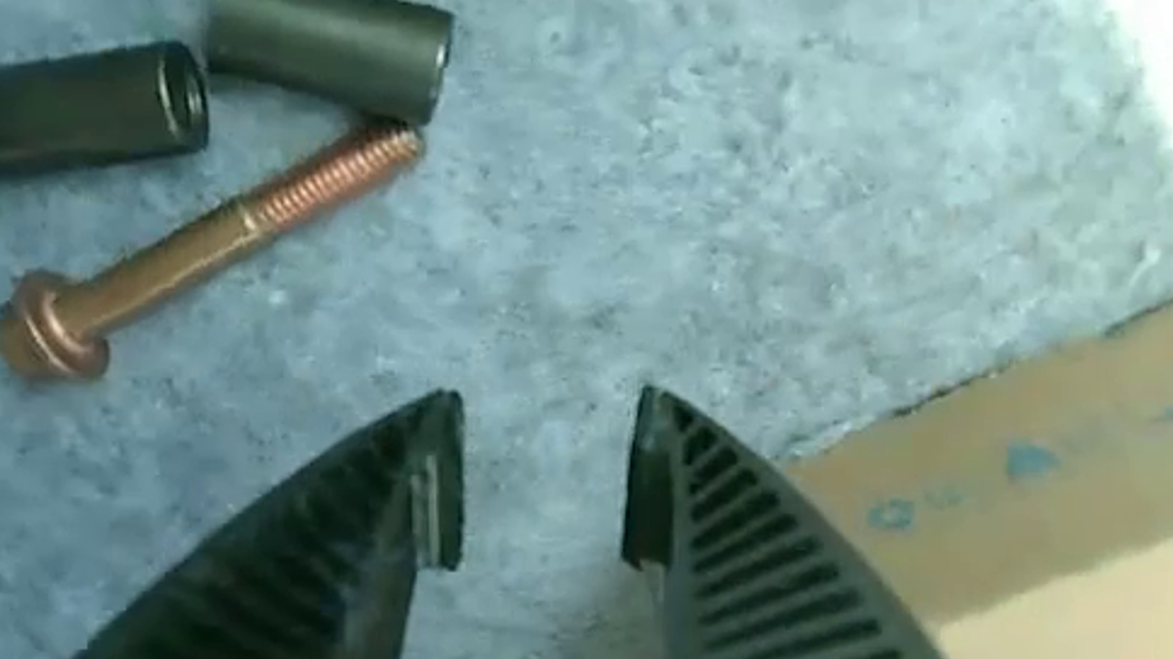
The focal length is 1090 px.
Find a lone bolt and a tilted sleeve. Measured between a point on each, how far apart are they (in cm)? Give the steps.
Lone bolt: pixel (202, 260), depth: about 17.7 cm
Tilted sleeve: pixel (333, 37), depth: about 15.9 cm
Gap in the image plane: about 4.1 cm
Depth gap = 17.7 - 15.9 = 1.8 cm
Straight-line distance = sqrt(gap in the image plane^2 + depth gap^2) = sqrt(4.1^2 + 1.8^2) = 4.5 cm
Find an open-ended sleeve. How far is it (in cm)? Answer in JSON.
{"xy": [81, 110], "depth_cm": 16.1}
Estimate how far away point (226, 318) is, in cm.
18.8
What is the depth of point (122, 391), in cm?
19.2
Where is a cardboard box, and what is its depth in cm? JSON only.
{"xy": [1096, 541], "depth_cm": 15.3}
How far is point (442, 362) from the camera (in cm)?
19.2
